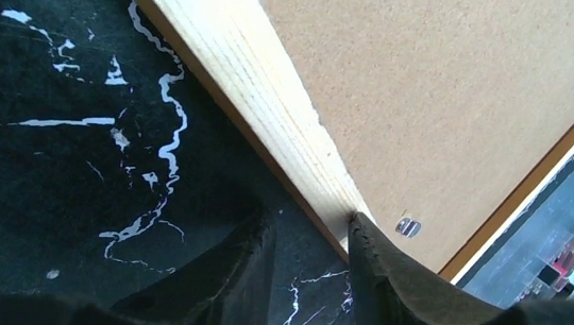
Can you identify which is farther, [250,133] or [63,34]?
[250,133]

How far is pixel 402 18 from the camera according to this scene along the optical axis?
0.127 m

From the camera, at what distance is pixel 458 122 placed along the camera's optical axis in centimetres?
18.7

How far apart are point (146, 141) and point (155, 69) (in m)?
0.018

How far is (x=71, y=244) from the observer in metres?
0.110

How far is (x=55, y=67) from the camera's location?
85mm

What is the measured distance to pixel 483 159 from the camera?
22.9 centimetres

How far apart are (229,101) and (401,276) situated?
5.2 centimetres

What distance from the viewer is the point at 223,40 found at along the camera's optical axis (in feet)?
0.303

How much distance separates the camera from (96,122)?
0.096 m

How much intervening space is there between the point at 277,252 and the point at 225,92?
0.086 m

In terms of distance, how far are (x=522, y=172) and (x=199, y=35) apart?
26.2cm

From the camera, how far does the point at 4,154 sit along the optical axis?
89 millimetres

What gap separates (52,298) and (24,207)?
0.072m

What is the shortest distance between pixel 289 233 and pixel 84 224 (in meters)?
0.076

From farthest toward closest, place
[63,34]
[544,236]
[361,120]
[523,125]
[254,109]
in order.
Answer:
[544,236]
[523,125]
[361,120]
[254,109]
[63,34]

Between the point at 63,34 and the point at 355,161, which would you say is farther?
the point at 355,161

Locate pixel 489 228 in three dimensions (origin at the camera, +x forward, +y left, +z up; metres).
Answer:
(0.297, -0.135, -0.044)

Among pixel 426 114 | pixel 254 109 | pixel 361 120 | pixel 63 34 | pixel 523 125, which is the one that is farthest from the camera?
pixel 523 125

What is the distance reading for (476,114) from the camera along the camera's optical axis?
19.4 centimetres

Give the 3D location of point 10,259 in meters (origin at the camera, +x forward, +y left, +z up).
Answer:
(0.102, 0.059, -0.021)

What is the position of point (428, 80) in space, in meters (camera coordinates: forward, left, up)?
(0.154, -0.048, 0.028)

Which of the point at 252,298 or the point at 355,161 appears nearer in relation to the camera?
the point at 252,298
